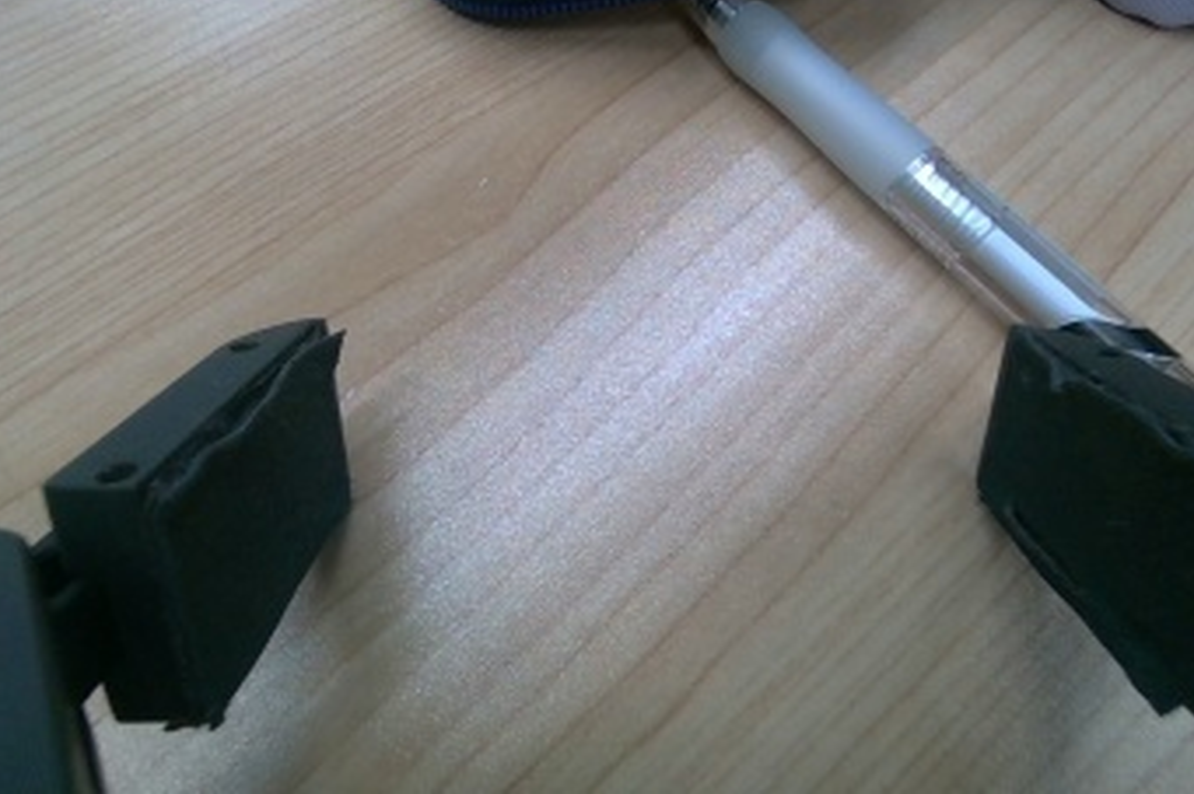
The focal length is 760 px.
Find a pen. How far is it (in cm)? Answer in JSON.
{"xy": [1010, 264], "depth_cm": 10.6}
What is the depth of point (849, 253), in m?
0.12
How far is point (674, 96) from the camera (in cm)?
12.8
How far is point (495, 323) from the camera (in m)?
0.11
